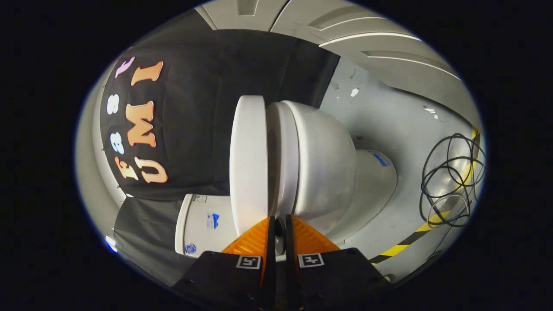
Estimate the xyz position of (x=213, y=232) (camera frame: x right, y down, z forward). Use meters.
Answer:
(-0.266, 0.342, 0.428)

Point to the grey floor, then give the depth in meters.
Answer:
[389,117], 0.438 meters

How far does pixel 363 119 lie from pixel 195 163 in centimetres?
131.1

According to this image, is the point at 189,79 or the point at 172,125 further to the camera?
the point at 172,125

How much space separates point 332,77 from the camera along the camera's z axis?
2.851 ft

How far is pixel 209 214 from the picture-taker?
50.8cm

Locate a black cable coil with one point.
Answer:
[451, 179]

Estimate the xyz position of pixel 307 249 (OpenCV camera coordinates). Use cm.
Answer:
(2.0, 7.8, 7.9)

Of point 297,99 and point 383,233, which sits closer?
point 383,233

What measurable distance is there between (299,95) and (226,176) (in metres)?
1.061

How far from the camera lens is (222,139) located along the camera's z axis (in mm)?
1034

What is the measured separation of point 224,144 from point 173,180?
76.5 centimetres

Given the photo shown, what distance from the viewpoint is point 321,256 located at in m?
0.065

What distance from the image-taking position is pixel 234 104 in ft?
2.921

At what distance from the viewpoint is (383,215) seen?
1.142 feet

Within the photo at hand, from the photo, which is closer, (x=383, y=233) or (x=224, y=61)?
(x=383, y=233)

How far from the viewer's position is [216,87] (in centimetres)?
77.2

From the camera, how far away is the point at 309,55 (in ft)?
2.481

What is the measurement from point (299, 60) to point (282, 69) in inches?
6.27

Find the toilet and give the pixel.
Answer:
[319,165]
